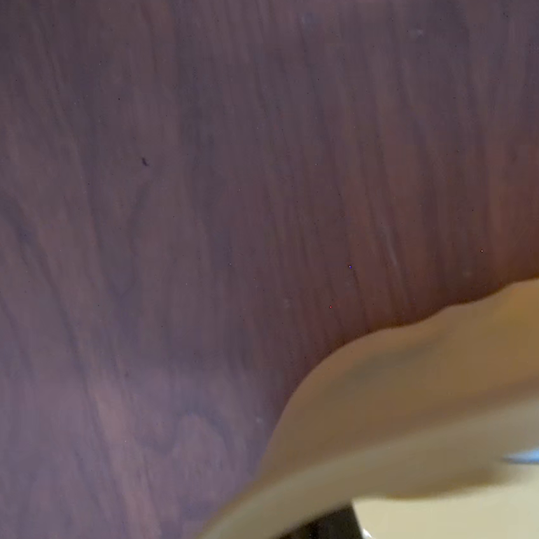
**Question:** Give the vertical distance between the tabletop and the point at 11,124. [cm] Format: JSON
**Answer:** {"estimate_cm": 0.0}

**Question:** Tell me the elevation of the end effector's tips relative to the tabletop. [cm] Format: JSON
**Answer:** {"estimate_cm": 2.7}

